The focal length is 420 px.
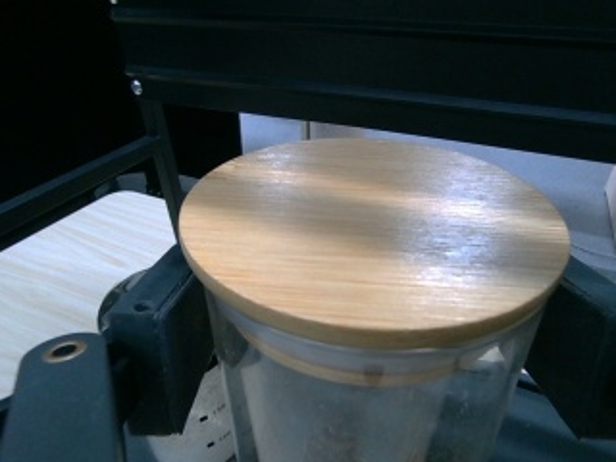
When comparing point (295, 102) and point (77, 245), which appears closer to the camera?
point (295, 102)

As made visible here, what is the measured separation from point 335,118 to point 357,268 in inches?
6.47

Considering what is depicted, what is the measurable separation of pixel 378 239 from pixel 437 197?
0.02 m

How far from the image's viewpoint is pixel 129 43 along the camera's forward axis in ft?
0.81

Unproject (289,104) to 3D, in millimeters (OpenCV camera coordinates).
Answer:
(-10, -67, 223)

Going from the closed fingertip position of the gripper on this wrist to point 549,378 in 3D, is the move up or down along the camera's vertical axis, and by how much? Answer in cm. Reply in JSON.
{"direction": "down", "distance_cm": 2.3}

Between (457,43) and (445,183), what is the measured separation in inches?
4.54

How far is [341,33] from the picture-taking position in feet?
0.63

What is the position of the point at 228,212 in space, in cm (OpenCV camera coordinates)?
(-1.5, -0.3, 7.9)

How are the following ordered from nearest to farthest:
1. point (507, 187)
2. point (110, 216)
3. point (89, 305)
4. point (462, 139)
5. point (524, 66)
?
point (507, 187), point (524, 66), point (462, 139), point (89, 305), point (110, 216)

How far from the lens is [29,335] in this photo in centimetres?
32.0

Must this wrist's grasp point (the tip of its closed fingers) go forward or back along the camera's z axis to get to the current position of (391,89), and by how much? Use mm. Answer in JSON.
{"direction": "forward", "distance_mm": 85}

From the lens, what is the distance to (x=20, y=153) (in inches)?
39.48

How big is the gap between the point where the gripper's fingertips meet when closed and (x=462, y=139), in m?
0.11

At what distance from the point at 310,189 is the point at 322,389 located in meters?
0.04

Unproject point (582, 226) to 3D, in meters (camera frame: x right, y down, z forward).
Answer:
(1.058, -0.018, 1.571)

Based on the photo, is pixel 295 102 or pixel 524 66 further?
pixel 295 102

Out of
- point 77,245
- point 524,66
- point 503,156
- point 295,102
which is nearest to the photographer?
point 524,66

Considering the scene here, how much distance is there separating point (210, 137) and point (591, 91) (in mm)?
1380

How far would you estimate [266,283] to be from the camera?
0.06 metres

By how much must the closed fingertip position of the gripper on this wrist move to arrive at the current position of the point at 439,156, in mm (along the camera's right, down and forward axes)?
(20, -25, -10)

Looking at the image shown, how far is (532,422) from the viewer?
0.24 meters

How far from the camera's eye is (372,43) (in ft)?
0.62

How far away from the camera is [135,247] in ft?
1.36

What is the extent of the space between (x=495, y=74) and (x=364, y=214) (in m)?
0.13

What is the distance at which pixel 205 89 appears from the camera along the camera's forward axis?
0.789ft

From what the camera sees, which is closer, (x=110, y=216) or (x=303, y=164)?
(x=303, y=164)
